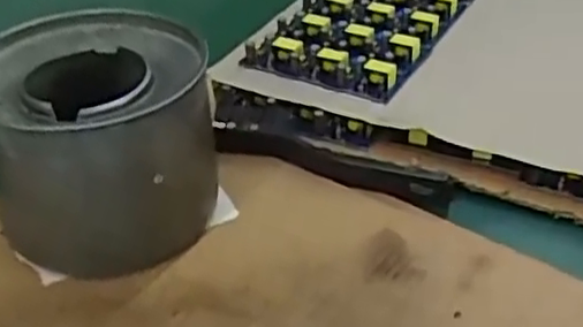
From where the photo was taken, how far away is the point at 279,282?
45.1cm

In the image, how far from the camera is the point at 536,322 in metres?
0.415

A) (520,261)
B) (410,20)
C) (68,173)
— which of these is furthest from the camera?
(410,20)

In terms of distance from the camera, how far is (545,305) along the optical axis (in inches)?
16.68

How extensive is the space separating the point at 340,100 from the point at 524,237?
0.560 ft

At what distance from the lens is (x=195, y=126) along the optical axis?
45.7 centimetres

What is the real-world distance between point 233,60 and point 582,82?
0.613 m

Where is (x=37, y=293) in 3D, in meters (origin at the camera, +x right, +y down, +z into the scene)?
(-0.149, 0.076, 0.454)

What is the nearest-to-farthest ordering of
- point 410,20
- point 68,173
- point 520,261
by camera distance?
point 68,173 → point 520,261 → point 410,20

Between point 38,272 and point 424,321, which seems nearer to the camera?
point 424,321

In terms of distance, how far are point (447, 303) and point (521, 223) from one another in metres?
0.100

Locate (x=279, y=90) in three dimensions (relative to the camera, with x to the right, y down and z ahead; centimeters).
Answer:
(-0.9, -5.7, 58.6)

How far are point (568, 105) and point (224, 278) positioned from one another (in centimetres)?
77.5

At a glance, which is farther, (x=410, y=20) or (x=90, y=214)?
(x=410, y=20)

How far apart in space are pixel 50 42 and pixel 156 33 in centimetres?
6.6

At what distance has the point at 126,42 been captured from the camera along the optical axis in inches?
19.42

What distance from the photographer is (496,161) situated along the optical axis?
517 millimetres

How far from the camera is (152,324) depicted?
433mm

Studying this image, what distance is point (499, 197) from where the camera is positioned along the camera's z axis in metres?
0.505

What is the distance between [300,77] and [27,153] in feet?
0.823

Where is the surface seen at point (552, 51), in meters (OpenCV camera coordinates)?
(0.339, -0.146, 0.945)

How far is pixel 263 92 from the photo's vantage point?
59.1cm

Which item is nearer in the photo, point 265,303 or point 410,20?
point 265,303
